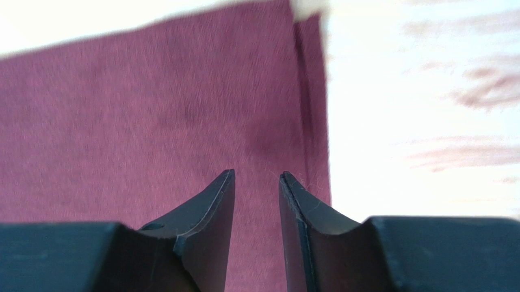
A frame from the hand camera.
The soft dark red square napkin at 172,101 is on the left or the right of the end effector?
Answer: Going by the photo, left.
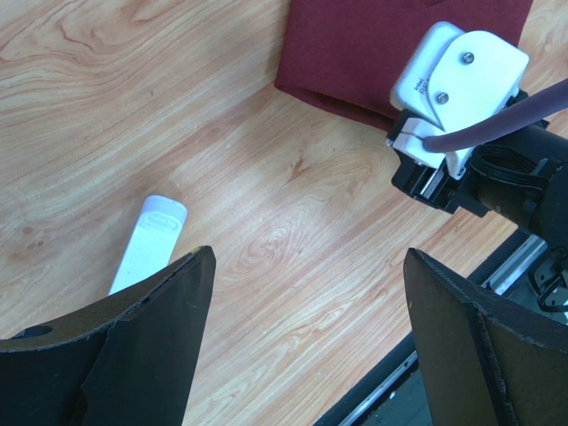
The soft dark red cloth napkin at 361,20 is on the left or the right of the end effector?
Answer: Going by the photo, right.
